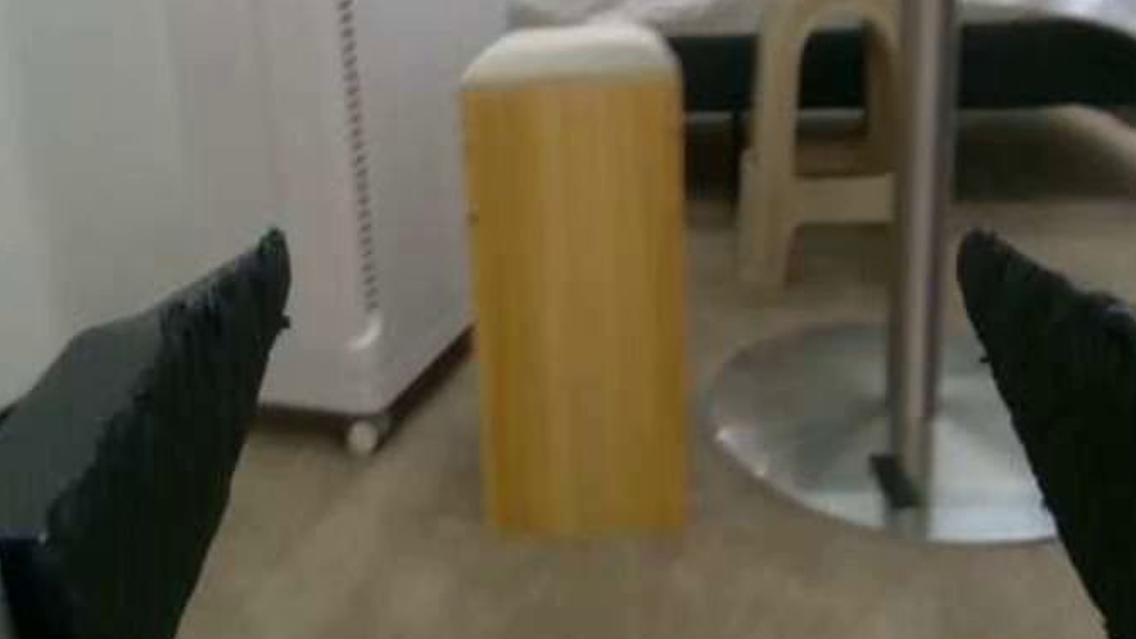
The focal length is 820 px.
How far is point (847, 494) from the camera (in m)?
0.963
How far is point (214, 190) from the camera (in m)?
1.136
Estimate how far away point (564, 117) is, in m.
0.871
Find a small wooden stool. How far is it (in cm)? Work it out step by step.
Pixel: (574, 112)
Edges: (475, 286), (685, 274)
Size in the image = √((685 - 475)² + (286 - 274)²) = 210 px
Physical size ≈ 23.2 cm
Distance from the camera = focal length · physical size / size in the image = 820 · 23.2 / 210 = 90.6 cm
